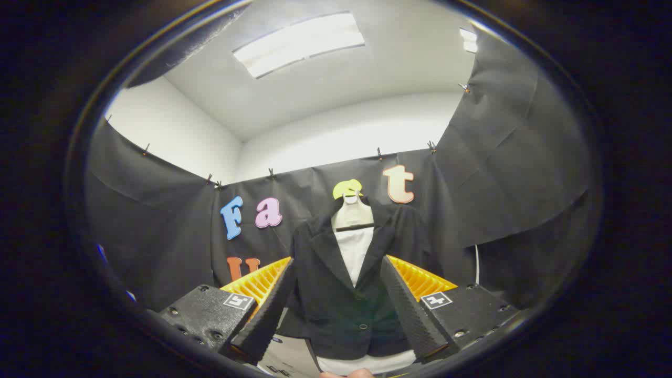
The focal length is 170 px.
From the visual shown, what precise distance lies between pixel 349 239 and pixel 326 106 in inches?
77.85

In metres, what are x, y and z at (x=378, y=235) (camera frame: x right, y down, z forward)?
(0.101, 0.137, 0.434)

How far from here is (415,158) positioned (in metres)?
1.101

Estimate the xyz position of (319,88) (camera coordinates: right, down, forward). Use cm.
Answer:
(-24.3, -137.8, 160.6)

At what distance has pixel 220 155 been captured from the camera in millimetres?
1753

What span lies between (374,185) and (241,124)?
2.096m

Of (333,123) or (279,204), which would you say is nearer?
(279,204)

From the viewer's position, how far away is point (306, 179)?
111.9 centimetres

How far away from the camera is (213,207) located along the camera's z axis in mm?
1096

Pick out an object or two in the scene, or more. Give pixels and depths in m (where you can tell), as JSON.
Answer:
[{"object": "dark suit jacket", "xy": [336, 309], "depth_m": 0.349}, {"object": "ceiling light", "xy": [299, 45]}, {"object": "white shirt", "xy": [354, 252], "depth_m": 0.437}]

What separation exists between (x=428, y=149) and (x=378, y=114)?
750 millimetres

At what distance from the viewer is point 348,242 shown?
457mm

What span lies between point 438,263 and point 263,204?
3.927 feet

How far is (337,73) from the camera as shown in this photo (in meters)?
1.419

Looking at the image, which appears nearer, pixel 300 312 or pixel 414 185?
pixel 300 312

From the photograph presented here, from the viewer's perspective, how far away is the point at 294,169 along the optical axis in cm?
118.6

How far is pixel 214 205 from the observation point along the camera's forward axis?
1.105 metres

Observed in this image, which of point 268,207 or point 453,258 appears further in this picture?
point 268,207
